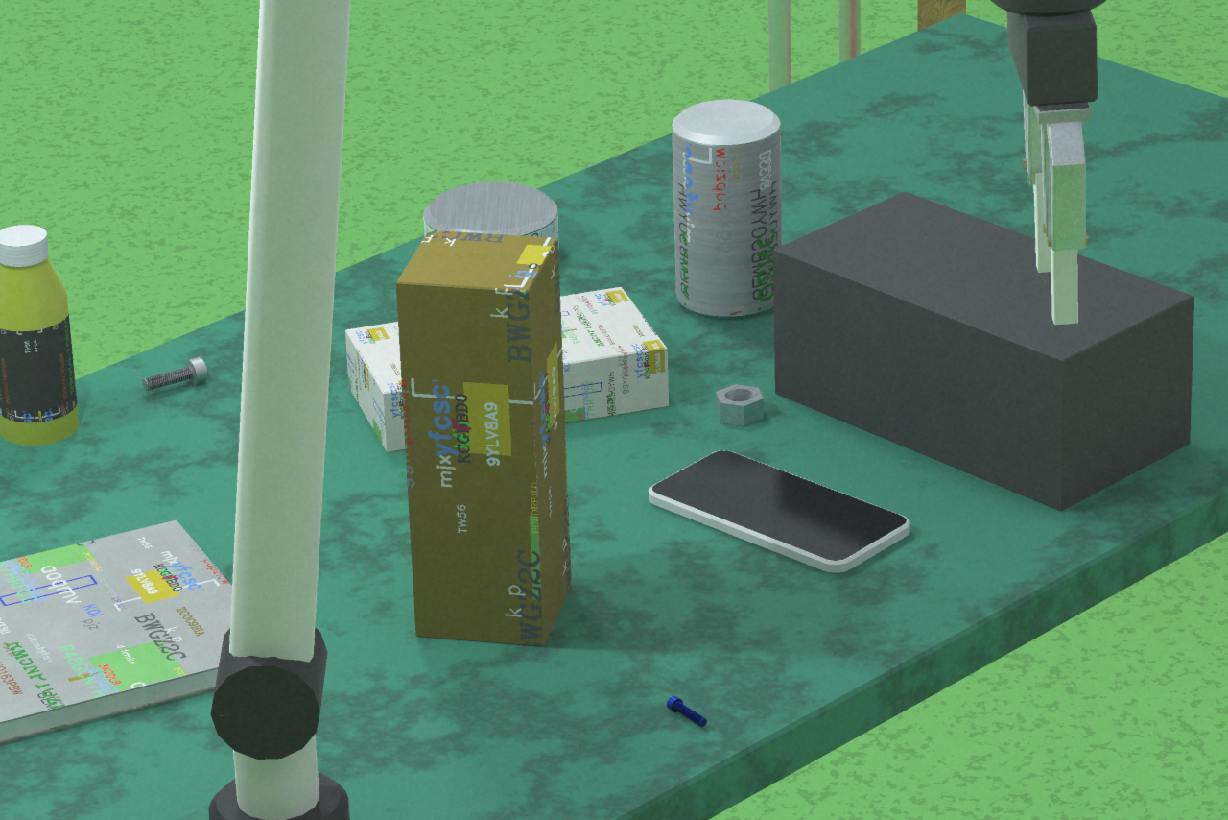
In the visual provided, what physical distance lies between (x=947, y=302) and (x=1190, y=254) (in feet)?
1.07

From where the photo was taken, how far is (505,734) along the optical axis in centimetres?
227.5

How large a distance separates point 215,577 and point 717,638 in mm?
279

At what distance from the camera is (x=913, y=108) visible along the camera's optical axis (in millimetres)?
3005

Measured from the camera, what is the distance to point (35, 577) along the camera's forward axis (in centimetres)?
241.5

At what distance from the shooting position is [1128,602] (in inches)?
157.03

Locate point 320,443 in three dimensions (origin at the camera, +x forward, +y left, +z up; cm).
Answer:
(206.1, 13.7, -1.5)

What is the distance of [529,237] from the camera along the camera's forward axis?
232.1 centimetres

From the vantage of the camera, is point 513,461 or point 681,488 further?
point 681,488

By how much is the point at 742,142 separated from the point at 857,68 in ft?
1.42

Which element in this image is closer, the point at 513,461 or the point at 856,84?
the point at 513,461

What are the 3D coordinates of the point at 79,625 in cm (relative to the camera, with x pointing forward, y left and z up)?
(236.5, 28.6, -11.5)

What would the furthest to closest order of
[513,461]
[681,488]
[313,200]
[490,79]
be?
[490,79], [681,488], [513,461], [313,200]

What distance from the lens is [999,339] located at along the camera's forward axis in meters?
2.46

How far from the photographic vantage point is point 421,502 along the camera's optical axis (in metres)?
2.33

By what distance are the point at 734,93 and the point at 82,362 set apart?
95.5cm

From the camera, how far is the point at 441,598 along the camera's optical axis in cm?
235.4
